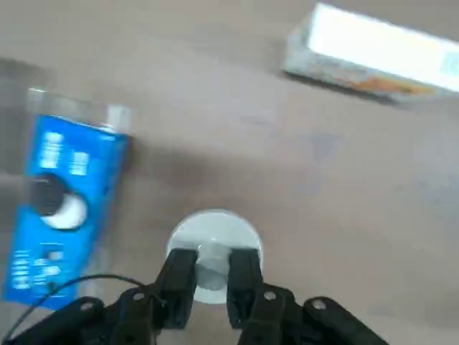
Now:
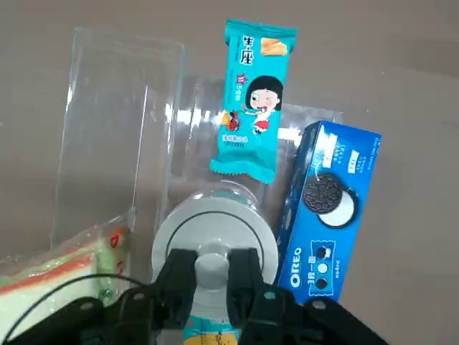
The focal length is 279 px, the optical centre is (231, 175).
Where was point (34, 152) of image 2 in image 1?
out of view
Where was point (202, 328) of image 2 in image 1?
out of view
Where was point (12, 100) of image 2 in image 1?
out of view
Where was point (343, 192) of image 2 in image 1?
[66, 194]
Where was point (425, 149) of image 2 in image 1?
[223, 144]
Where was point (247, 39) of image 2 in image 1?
out of view
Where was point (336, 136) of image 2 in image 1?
[56, 135]
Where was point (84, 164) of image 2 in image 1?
out of view
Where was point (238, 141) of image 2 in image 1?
out of view
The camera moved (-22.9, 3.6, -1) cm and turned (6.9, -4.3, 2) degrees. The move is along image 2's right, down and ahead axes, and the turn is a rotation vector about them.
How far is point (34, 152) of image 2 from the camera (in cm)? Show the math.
Same point in image 1: out of view, so can't triangulate
Estimated depth ≈ 33.4 cm
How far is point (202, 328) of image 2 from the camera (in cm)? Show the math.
Same point in image 1: out of view, so can't triangulate
Estimated depth ≈ 22.1 cm
